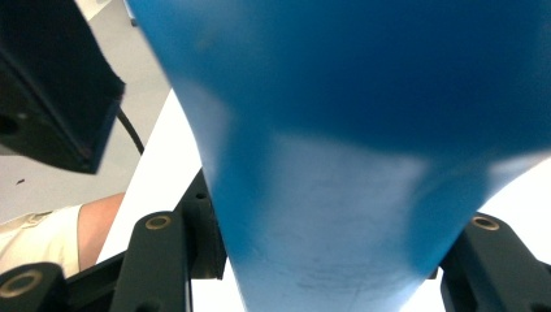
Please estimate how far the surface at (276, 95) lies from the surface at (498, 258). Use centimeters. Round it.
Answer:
6 cm
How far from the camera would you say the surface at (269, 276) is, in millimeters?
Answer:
74 mm
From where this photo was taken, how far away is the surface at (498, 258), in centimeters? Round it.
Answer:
6 cm
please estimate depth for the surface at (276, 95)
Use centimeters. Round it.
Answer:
4 cm
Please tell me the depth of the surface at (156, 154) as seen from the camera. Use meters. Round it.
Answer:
0.37 m
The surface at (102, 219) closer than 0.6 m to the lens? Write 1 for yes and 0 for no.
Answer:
1
